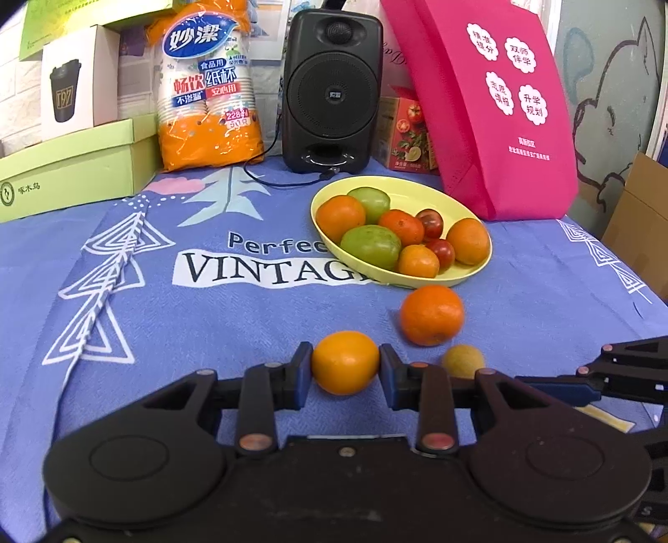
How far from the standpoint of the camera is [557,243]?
35.8 centimetres

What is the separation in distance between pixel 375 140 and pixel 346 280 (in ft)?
1.055

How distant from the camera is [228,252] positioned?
238 millimetres

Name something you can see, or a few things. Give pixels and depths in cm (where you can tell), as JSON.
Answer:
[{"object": "blue cloth", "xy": [167, 326], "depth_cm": 17.1}, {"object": "green box", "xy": [75, 171]}, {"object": "small red carton", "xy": [407, 134], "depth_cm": 41.2}, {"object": "white box", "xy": [75, 79]}, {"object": "black speaker", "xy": [334, 92], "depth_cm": 34.2}, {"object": "pink bag", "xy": [501, 109], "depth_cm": 35.3}]

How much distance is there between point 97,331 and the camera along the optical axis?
0.153 m

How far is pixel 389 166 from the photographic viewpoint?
1.441 ft

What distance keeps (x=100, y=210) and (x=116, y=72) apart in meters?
0.239

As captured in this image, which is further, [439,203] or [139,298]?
[439,203]

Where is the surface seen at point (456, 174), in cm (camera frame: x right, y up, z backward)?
(13.8, 12.6, -35.6)

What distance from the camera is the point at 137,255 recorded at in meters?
0.220

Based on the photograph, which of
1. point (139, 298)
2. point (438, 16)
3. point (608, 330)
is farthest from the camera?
point (438, 16)

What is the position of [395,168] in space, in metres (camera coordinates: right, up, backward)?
(0.075, 0.160, -0.441)

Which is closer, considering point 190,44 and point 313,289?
point 313,289

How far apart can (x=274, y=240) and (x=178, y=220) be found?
10.5 centimetres

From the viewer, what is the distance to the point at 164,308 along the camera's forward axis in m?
0.181

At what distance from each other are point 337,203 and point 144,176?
259 millimetres

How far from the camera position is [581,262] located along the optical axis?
32.7cm

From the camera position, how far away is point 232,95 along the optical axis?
34.4cm
